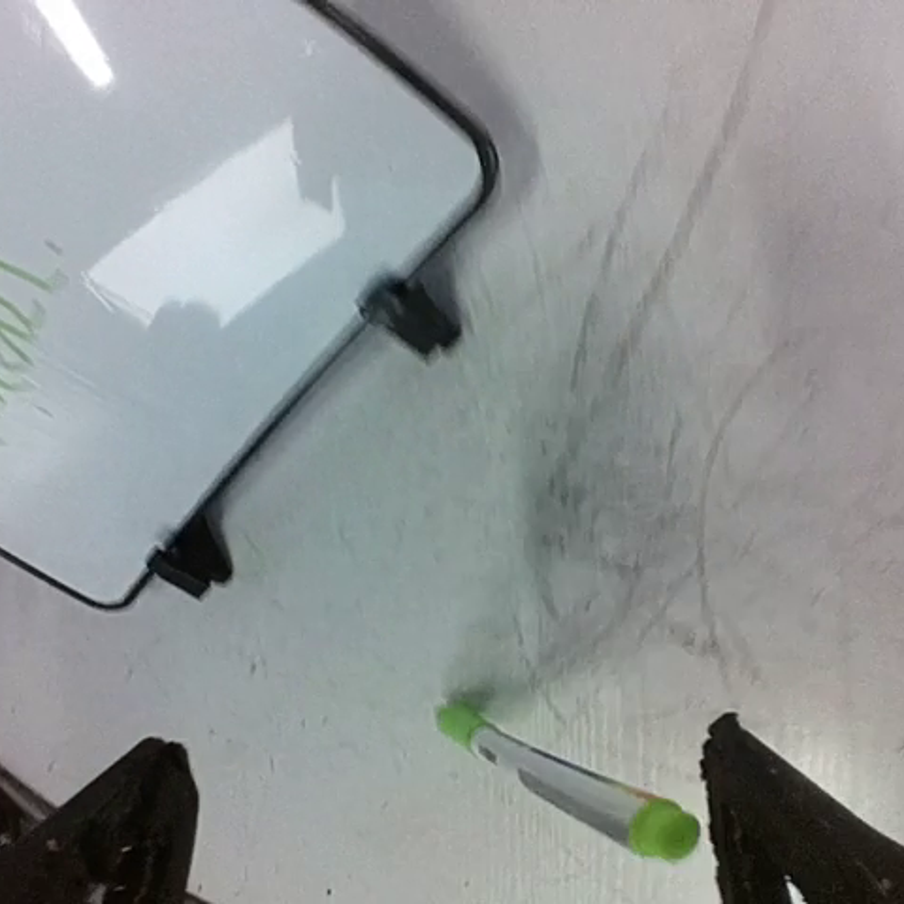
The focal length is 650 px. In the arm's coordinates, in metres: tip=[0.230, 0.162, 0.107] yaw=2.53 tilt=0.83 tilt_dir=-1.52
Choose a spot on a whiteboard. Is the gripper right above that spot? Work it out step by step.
Whiteboard: pixel (130, 211)
Spot straight below the gripper: (650, 671)
Gap right in the image ≈ -0.122 m
Gap up in the image ≈ 0.143 m
Image right, in the arm's axes = (cos(yaw), sin(yaw)) = (cos(2.53), sin(2.53)) = (-0.819, 0.574)
Image up, in the arm's axes = (-sin(yaw), cos(yaw)) = (-0.574, -0.819)
Move = gap right · image right + gap up · image up = -0.122 · (-0.819, 0.574) + 0.143 · (-0.574, -0.819) = (0.018, -0.187) m
New position = tip + move = (0.230, 0.162) + (0.018, -0.187) = (0.248, -0.025) m
Distance to move = √(0.018² + (-0.187)²) = 0.188 m
Lined up (within 0.02 m)? 0.188 ≥ 0.02, so no
